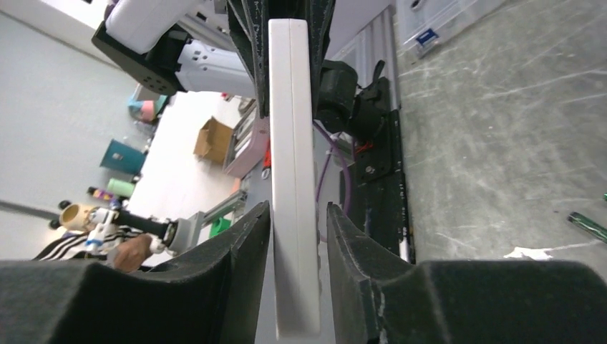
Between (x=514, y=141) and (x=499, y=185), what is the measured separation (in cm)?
5.2

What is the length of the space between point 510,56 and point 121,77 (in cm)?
339.2

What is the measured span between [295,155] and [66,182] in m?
3.08

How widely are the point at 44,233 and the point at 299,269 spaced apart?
3027mm

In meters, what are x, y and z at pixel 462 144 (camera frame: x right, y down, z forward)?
(0.192, -0.033, 0.386)

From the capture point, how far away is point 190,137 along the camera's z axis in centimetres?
283.9

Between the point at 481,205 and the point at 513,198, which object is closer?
the point at 513,198

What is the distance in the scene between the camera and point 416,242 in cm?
38.4

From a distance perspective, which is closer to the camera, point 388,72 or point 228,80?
point 228,80

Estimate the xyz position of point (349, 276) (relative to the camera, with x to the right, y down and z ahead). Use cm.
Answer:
(1.0, 2.5, 7.3)

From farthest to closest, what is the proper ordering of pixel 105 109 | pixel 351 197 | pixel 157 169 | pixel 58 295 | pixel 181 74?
1. pixel 105 109
2. pixel 157 169
3. pixel 351 197
4. pixel 181 74
5. pixel 58 295

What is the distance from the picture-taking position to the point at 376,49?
0.62 m

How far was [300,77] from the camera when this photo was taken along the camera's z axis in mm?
145

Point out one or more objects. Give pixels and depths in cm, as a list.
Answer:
- pale floor [168, 179]: 264.8 cm
- cardboard box [212, 140]: 268.3 cm
- teal bin [114, 156]: 260.8 cm

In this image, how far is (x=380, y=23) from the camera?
0.65 metres

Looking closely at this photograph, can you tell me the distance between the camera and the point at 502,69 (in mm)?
382

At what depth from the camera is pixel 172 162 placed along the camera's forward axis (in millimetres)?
2704

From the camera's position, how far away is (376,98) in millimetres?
543
